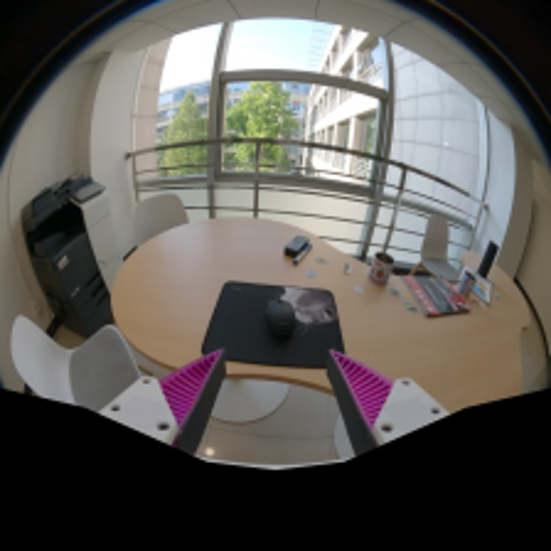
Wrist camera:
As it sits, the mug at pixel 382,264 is 3.2 inches tall.
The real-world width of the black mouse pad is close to 11.6 inches.
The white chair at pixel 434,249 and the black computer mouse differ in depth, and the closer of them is the black computer mouse.
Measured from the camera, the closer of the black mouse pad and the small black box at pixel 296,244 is the black mouse pad.
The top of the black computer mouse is 1.8 inches above the table.
